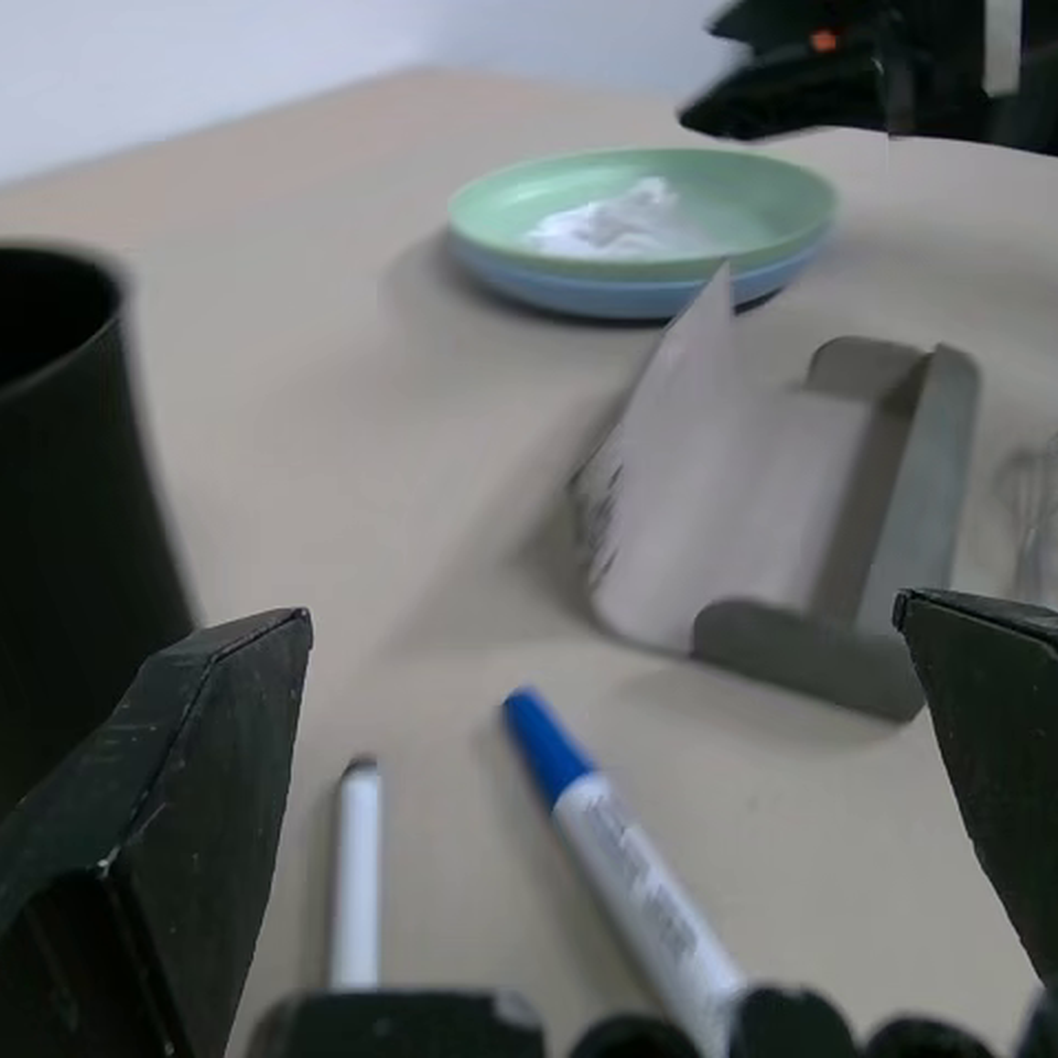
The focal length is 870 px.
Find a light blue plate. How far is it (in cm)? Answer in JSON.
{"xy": [598, 298], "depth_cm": 34.5}
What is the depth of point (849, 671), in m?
0.196
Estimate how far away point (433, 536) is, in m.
0.250
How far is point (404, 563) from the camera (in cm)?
24.2
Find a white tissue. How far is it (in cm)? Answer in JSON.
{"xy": [633, 225], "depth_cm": 42.9}
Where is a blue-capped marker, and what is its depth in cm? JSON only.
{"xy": [686, 964], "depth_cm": 15.4}
